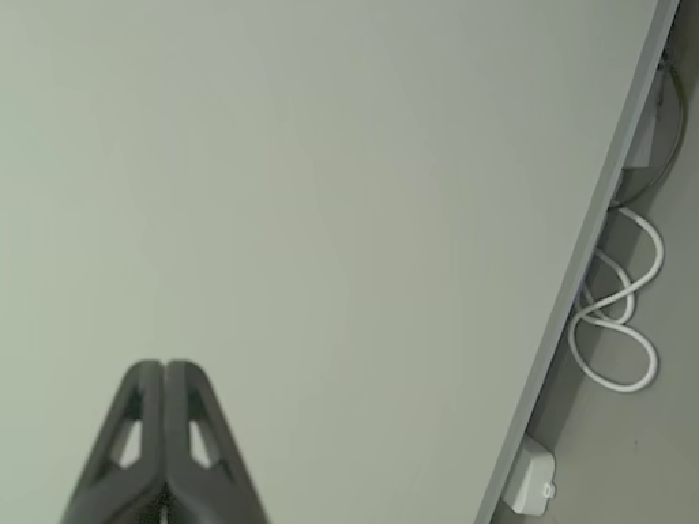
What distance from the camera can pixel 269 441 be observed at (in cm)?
84.4

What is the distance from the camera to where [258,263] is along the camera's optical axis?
2.449 feet

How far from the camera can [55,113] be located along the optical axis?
0.637m

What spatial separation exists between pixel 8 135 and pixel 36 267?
0.480ft

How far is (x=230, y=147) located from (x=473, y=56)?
247mm

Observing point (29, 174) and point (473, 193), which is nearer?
point (29, 174)

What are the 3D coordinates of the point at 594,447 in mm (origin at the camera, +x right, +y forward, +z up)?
(290, 878, -227)

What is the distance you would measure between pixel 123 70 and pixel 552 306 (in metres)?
0.548

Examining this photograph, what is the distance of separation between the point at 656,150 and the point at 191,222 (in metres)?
0.507

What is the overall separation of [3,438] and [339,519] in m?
0.475

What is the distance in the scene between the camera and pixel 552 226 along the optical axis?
806 mm

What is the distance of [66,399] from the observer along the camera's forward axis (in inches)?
29.83

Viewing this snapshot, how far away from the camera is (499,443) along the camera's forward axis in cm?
91.7

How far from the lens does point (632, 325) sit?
845mm

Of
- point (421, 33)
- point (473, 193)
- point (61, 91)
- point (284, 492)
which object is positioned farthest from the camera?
point (284, 492)

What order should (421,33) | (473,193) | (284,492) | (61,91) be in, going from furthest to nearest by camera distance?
(284,492) → (473,193) → (421,33) → (61,91)

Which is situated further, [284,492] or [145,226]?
[284,492]

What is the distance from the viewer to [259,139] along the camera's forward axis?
0.696 m

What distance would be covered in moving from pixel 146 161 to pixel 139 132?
3.0 cm

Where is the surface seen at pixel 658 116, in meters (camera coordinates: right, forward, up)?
(0.316, 0.824, 0.150)

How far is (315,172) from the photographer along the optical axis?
721mm

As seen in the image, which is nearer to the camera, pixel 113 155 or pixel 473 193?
pixel 113 155

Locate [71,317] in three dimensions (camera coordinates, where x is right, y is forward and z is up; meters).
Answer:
(-0.317, 0.719, -0.061)
